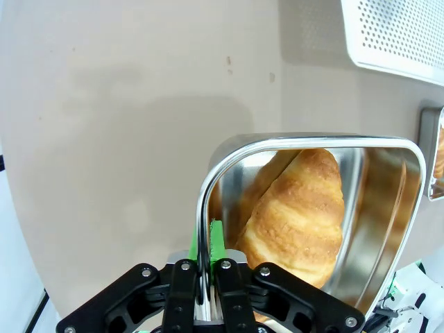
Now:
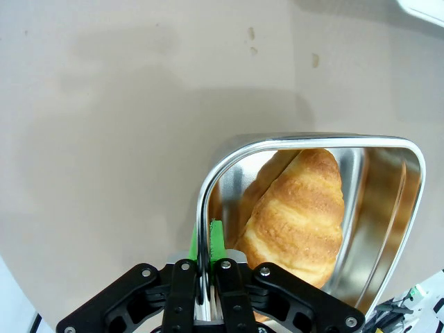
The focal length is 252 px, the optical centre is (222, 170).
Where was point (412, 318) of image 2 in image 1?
[398, 322]
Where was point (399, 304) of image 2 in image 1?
[381, 305]
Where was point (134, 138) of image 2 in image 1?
[150, 128]
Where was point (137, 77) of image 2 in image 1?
[154, 87]
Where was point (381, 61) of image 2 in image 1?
[323, 75]
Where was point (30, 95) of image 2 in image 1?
[74, 94]
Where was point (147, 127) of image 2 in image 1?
[159, 121]
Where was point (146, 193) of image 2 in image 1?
[155, 168]
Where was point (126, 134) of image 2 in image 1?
[144, 125]
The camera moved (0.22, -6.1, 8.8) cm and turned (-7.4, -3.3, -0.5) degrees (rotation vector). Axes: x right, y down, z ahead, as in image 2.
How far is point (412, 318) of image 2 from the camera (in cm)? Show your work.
Same point in image 1: (398, 322)
Lens distortion: too large to triangulate
Depth: about 72.1 cm
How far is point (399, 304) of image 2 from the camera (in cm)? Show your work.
Same point in image 1: (381, 305)
Lens distortion: too large to triangulate
Depth: about 62.6 cm
